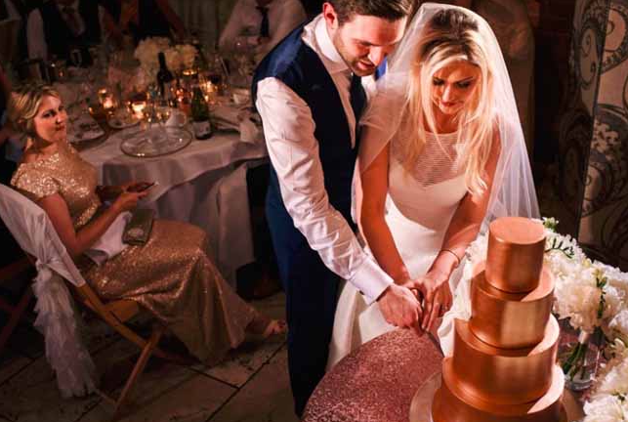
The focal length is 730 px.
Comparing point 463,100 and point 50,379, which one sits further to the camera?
point 50,379

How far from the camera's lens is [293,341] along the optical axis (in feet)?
8.29

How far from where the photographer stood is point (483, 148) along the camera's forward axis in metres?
2.27

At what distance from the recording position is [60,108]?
2718 millimetres

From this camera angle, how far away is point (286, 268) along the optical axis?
8.14 ft

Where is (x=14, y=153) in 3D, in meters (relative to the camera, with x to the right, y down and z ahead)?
(-1.45, -0.28, 3.52)

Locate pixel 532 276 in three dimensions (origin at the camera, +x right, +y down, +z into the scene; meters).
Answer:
(0.37, 0.11, 1.24)

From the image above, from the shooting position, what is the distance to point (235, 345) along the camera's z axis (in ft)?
10.2

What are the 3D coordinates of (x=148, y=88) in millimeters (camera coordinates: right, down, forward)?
(-797, -591, 3524)

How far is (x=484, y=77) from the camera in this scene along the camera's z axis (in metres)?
2.09

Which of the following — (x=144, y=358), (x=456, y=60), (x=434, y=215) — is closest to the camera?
(x=456, y=60)

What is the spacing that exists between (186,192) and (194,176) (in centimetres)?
19

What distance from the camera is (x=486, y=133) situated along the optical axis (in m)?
2.23

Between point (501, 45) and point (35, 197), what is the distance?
2.51 meters

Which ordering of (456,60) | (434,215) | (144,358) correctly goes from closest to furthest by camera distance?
(456,60) < (434,215) < (144,358)

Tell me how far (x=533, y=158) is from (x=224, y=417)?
2792mm

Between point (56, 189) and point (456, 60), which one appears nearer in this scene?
point (456, 60)

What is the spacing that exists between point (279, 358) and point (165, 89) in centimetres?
147

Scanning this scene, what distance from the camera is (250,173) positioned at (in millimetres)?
3809

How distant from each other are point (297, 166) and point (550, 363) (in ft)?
3.31

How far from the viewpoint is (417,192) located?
237 cm

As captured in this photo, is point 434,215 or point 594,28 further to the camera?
point 594,28

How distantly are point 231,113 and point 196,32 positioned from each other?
1.93 metres
